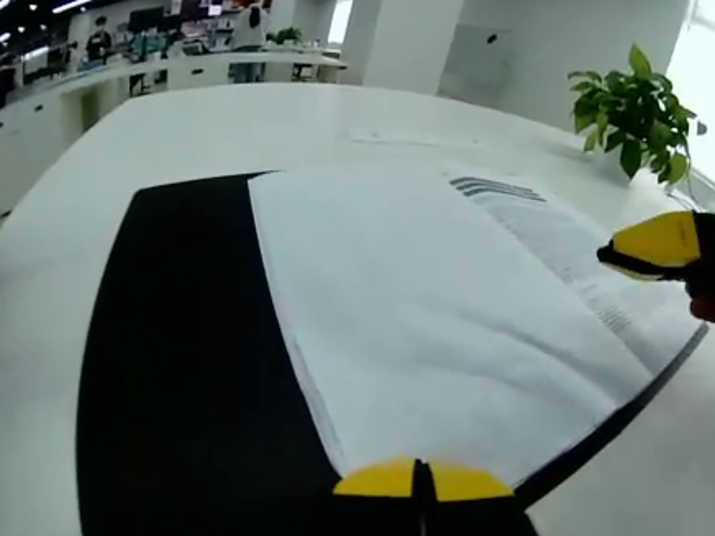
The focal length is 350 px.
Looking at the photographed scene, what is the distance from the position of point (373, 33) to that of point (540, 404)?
113.23 inches

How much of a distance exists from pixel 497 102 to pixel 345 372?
10.940 ft

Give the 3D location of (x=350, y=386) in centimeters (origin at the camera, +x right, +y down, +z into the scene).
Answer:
(-0.4, 5.0, 14.1)

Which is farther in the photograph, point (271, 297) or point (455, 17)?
point (455, 17)

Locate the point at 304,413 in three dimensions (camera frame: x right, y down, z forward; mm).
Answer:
(-23, 58, 130)

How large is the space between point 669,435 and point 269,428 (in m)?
0.221

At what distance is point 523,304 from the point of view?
0.632ft

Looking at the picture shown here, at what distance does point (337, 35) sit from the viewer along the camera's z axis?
18.069 feet

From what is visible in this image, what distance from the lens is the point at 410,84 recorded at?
8.854 feet

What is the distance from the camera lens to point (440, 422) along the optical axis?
12.8cm

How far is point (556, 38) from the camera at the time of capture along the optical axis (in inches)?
81.19

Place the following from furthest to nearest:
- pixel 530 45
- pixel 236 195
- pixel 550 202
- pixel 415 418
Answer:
1. pixel 530 45
2. pixel 550 202
3. pixel 236 195
4. pixel 415 418

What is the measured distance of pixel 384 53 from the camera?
2.411 meters

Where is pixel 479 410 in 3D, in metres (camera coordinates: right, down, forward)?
(0.051, 0.061, 0.133)

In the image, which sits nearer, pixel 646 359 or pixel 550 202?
pixel 646 359

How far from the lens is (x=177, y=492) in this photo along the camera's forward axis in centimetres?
9.5

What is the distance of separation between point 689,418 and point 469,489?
0.195 metres

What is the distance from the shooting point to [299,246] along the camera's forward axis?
0.222 meters

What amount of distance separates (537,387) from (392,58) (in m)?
2.929

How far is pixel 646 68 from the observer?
22.21 inches

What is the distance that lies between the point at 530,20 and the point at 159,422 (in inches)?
136.99

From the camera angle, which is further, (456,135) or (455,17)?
(455,17)

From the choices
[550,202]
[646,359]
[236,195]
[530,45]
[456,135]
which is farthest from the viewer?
[530,45]
